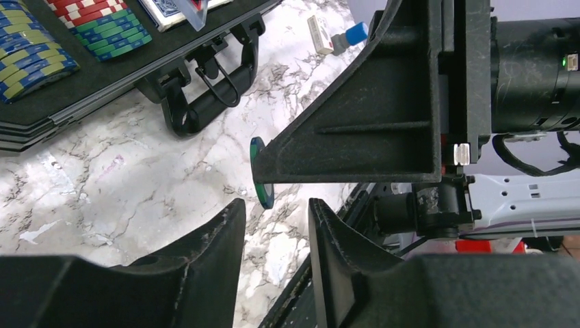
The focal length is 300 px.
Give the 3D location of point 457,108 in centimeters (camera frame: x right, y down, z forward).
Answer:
(7.1, -2.5, 12.6)

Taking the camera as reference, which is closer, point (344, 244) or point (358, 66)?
point (344, 244)

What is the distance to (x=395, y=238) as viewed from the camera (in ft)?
1.686

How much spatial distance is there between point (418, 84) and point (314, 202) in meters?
0.068

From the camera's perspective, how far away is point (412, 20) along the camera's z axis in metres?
0.127

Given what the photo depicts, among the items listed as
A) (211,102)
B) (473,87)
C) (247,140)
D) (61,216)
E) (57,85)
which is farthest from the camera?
(247,140)

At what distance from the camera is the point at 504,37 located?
0.132 m

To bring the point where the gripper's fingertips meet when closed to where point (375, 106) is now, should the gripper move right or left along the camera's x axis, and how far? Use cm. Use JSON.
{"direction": "right", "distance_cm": 4.4}

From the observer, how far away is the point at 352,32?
1.567 ft

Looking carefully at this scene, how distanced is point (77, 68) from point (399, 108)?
0.169 metres

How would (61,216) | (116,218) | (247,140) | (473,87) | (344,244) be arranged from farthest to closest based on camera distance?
(247,140), (116,218), (61,216), (473,87), (344,244)

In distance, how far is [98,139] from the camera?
0.211m

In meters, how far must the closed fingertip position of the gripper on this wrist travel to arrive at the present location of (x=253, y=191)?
0.165

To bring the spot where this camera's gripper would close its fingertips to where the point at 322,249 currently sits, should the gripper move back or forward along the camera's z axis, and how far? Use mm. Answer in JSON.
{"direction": "back", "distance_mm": 59}

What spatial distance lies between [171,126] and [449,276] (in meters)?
0.234

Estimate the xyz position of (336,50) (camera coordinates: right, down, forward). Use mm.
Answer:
(74, -198, 501)

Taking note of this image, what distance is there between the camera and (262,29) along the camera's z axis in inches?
11.85

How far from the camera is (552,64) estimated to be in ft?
0.423

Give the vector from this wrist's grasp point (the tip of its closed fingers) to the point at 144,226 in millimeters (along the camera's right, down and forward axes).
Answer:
(-105, 26, 74)

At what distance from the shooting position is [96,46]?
169 millimetres

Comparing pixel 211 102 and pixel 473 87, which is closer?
pixel 473 87

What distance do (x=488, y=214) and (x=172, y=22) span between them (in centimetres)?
40.2

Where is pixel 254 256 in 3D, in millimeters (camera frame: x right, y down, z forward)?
(-38, 89, 294)

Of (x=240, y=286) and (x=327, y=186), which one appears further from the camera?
(x=327, y=186)

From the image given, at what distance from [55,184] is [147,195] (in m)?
0.058

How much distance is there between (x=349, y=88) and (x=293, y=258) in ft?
0.806

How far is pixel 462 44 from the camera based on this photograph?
12.3 cm
